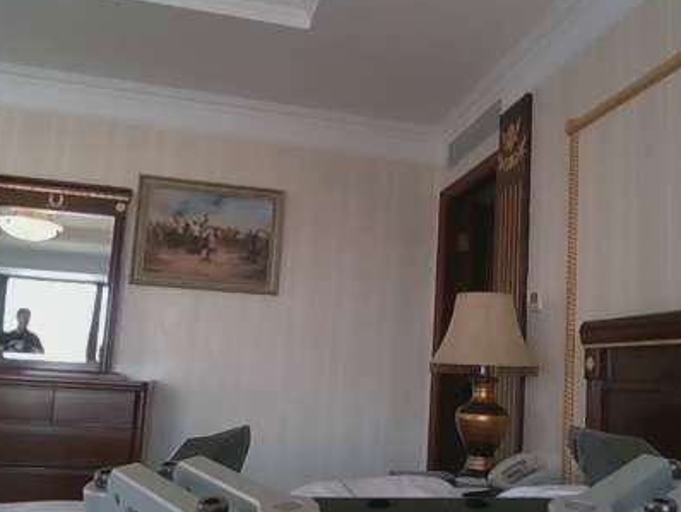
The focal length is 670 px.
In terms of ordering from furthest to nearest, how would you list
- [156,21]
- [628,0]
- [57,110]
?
[57,110], [156,21], [628,0]

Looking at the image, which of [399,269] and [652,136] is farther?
[399,269]

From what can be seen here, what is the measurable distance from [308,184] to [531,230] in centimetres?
149.0

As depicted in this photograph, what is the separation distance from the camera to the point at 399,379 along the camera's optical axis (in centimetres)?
380.7

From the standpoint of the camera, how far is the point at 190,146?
149.41 inches

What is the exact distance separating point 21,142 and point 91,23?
871mm

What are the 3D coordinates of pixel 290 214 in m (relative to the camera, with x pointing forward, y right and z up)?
(3.841, -0.280, 0.228)

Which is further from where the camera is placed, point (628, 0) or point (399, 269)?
point (399, 269)

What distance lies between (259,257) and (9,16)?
1.628 m

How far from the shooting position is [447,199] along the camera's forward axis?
389.1 cm

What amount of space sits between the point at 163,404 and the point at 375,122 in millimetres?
1997

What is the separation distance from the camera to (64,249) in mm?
3548

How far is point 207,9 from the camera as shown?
9.648ft

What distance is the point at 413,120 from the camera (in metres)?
3.979

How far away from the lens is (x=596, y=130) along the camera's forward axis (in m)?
2.399

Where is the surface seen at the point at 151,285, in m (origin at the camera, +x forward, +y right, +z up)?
(3.630, -1.000, -0.160)

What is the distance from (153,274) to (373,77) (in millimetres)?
1556

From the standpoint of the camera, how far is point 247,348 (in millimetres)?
3676

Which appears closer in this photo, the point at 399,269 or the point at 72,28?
the point at 72,28

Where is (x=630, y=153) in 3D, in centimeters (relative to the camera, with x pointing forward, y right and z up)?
(217.4, 95.7, 33.8)

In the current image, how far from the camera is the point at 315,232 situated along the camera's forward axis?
3.856 metres

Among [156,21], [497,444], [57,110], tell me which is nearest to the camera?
[497,444]

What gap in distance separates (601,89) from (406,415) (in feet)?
6.957
